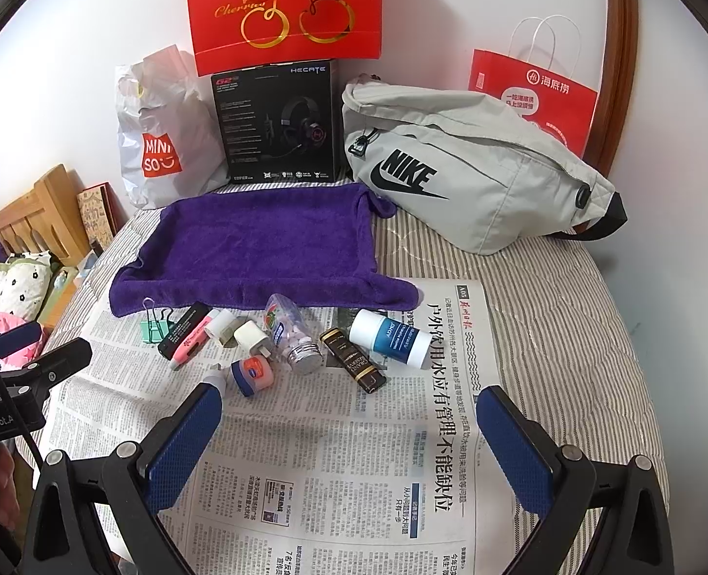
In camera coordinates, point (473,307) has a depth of 32.1 cm.
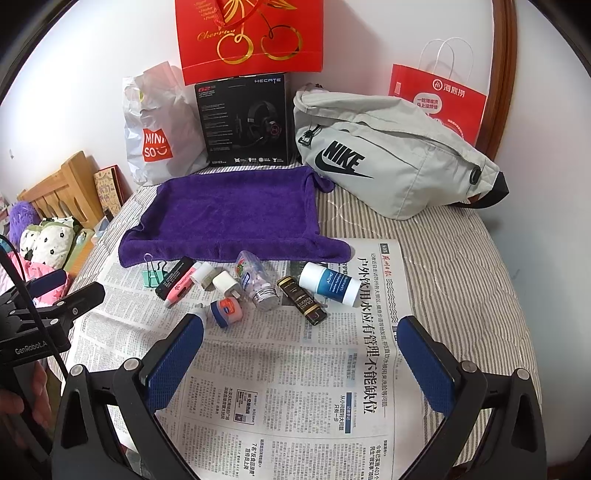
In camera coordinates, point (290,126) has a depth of 47.6 cm.
